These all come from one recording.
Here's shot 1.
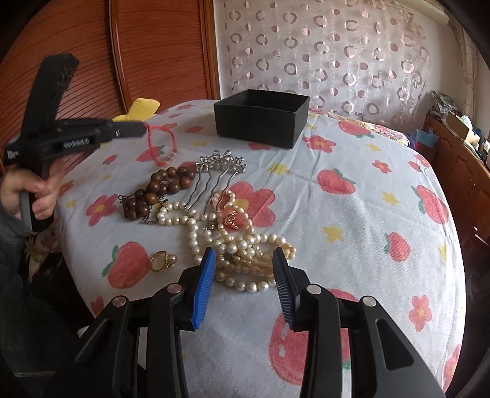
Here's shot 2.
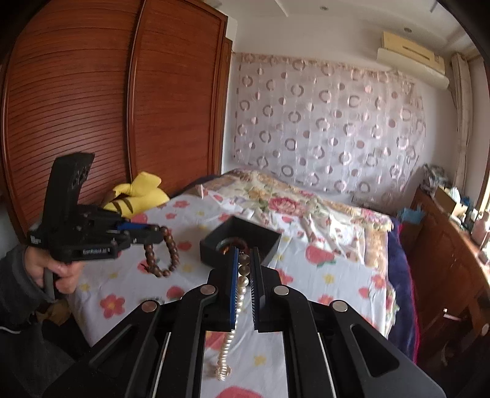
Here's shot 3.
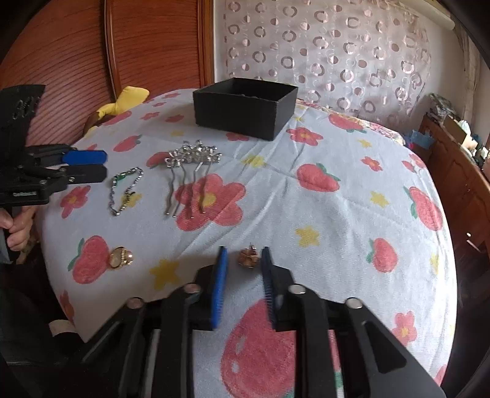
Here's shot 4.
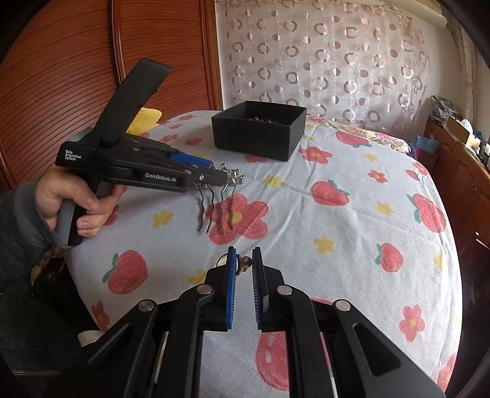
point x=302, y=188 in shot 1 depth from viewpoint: 19.9 cm
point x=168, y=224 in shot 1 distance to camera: 16.9 cm
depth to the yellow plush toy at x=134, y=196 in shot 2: 75.8 cm
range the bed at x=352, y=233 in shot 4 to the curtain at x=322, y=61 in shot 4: 206.3 cm
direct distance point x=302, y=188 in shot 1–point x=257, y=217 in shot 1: 6.5 cm
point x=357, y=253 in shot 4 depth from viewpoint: 15.0 cm
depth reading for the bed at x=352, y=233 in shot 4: 16.7 cm
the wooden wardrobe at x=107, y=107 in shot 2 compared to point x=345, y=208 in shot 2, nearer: the wooden wardrobe at x=107, y=107 in shot 2
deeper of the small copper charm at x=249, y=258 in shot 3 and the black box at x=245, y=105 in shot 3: the black box
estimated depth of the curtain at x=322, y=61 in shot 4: 138.4 cm
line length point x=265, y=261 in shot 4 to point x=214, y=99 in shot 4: 149.4 cm
